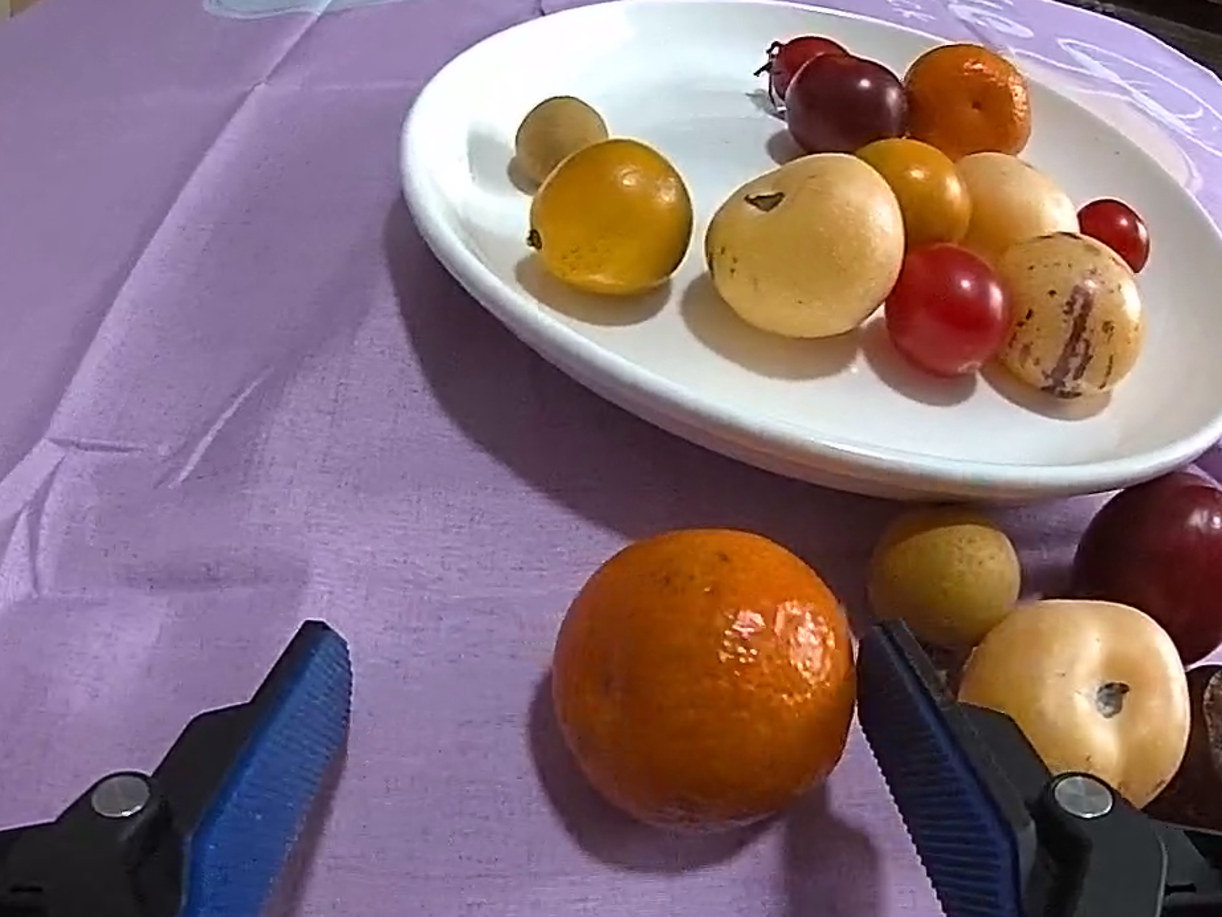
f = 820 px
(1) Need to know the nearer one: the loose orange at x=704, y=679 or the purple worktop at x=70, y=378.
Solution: the loose orange
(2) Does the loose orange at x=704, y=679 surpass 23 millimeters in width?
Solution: yes
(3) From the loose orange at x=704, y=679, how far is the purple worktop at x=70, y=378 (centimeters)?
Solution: roughly 18.1 centimeters
